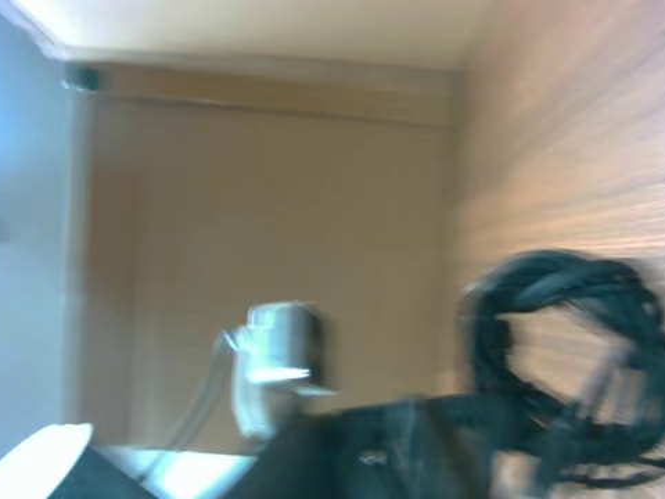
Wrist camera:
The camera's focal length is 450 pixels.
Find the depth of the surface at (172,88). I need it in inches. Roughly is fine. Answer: Around 34 in.
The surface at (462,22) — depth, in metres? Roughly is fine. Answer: Around 0.71 m.
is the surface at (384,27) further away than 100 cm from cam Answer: No.
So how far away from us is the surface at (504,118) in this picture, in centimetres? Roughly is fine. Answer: Around 60 cm.
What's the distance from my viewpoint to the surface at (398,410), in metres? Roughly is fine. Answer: Around 0.19 m.
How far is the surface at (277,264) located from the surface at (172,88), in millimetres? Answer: Around 393 mm.
